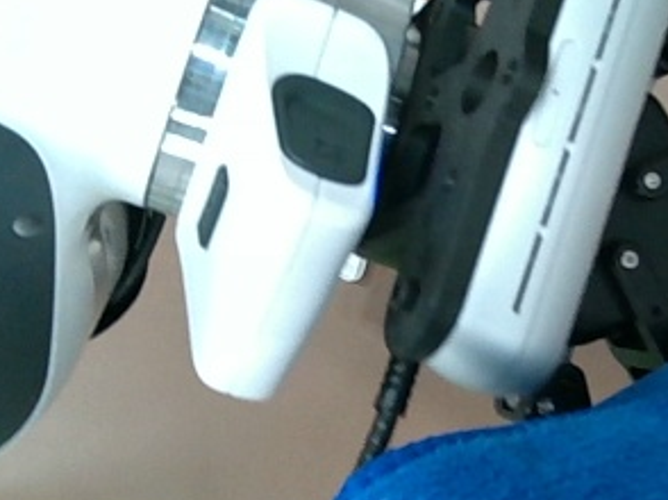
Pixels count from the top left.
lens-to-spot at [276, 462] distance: 82.1 centimetres
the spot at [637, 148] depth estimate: 25.1 centimetres
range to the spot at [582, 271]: 19.8 centimetres
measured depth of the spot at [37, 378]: 20.9 centimetres
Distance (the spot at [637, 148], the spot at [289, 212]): 11.9 centimetres
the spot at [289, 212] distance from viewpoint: 18.6 centimetres
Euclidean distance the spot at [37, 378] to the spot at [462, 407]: 49.3 centimetres
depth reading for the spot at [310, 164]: 18.7 centimetres
